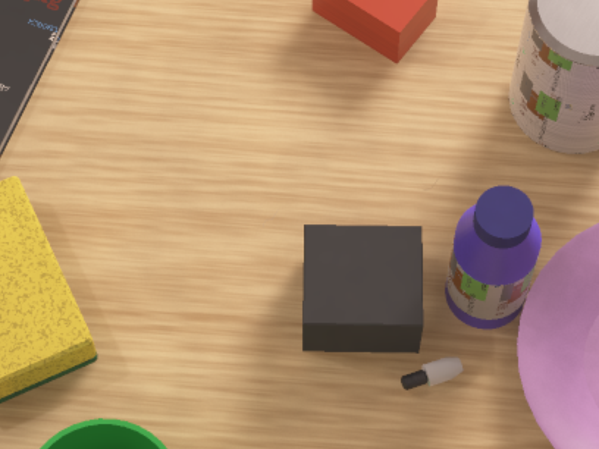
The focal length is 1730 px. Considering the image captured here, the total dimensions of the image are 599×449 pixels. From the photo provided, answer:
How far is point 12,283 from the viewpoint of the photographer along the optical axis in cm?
95.4

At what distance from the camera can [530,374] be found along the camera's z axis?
3.093ft

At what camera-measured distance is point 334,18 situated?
3.454 feet

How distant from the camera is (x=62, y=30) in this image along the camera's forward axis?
1.057m

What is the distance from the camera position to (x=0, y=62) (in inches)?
40.84

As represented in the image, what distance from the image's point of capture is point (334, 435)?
949 mm

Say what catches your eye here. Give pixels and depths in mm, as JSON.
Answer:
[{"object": "bottle", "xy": [494, 258], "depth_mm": 900}, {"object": "can", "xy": [585, 50], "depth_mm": 923}]

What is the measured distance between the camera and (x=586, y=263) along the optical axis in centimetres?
97.5

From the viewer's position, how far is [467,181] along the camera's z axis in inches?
39.92
